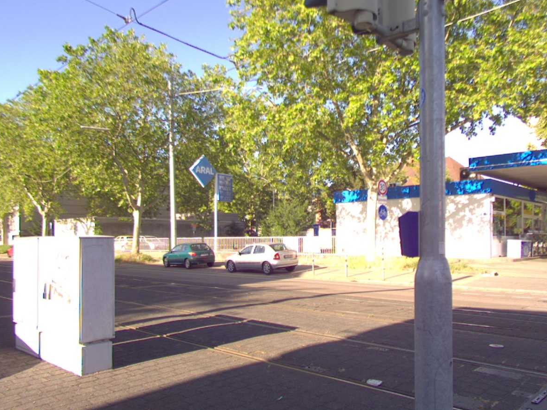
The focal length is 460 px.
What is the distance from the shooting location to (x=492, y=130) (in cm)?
2016

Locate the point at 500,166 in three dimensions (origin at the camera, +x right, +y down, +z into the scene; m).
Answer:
(10.88, -1.80, 21.55)

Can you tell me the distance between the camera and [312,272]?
844 inches

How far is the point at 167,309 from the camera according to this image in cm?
939

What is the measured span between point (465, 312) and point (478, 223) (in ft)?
51.3

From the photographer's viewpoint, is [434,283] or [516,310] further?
[434,283]

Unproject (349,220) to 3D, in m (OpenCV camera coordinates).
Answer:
(4.66, 0.95, 28.12)

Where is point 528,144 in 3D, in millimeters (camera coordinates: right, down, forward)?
(28775, -6680, 50808)

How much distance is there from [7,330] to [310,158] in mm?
18397

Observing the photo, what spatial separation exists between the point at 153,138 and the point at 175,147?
297 centimetres

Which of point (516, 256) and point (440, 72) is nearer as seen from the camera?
point (440, 72)

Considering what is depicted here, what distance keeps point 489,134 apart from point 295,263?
10.4m

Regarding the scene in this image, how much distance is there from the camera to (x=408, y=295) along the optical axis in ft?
37.6

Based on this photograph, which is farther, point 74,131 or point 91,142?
point 91,142

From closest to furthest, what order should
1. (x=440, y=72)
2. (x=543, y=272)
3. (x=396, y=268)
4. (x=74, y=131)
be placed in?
(x=440, y=72)
(x=543, y=272)
(x=396, y=268)
(x=74, y=131)

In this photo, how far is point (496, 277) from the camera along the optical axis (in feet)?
53.6

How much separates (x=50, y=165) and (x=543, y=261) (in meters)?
33.5

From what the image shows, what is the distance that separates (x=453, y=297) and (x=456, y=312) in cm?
306

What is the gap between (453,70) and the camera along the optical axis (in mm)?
1906

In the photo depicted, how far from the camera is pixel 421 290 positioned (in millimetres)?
13476

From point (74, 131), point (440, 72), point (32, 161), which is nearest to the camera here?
point (440, 72)

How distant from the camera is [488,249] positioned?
863 inches

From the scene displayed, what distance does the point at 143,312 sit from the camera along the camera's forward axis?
922cm
